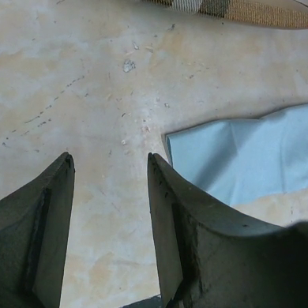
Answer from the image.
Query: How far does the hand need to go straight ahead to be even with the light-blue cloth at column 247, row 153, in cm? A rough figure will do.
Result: 5
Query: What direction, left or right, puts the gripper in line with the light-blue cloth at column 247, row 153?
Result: right
